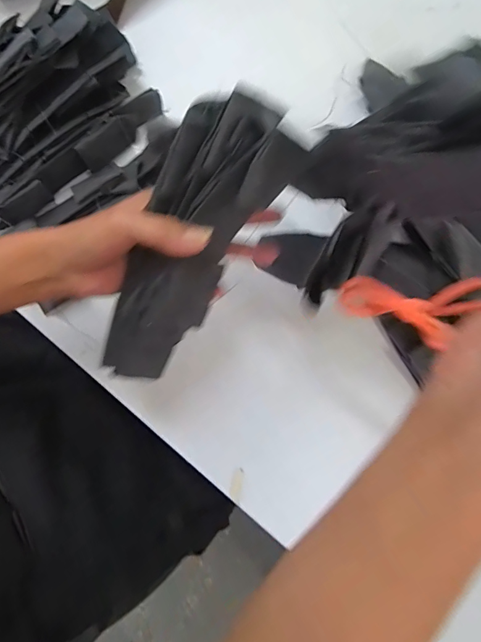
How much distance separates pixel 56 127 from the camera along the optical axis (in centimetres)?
37.5

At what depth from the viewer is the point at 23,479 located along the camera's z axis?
14.98 inches

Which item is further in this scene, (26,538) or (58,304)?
(58,304)

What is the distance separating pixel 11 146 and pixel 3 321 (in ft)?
0.673

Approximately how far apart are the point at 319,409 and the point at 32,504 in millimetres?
259

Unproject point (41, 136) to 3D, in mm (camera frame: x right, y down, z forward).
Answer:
(-199, -183, 369)

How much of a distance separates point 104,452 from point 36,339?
0.143 meters

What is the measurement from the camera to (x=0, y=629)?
0.964ft

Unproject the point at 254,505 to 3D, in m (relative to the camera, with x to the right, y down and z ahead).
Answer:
(0.008, 0.149, 0.401)

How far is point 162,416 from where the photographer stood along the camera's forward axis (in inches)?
16.65

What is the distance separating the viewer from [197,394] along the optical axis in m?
0.431

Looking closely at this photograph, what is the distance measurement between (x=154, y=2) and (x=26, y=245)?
0.364 meters

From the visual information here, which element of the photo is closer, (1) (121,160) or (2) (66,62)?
(2) (66,62)

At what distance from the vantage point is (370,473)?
21.9 cm

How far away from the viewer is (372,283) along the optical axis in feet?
0.824

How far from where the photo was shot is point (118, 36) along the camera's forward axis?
347mm

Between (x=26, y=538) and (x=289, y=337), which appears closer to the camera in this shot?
(x=26, y=538)

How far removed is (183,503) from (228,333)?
17.7 cm

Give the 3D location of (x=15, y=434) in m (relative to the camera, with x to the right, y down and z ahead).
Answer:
(-0.209, 0.099, 0.395)

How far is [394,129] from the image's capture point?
0.632ft

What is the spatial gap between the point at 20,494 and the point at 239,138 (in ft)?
1.116
